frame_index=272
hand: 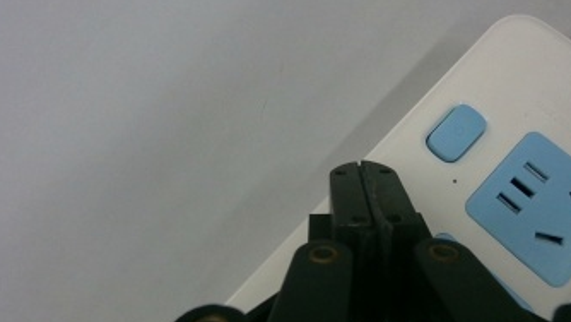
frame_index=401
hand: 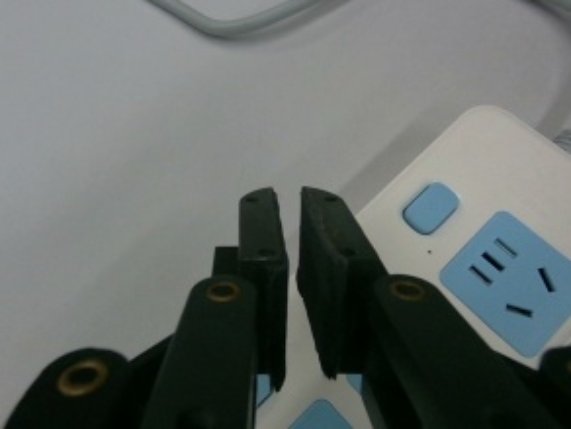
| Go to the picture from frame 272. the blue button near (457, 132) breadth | 1.2 cm |
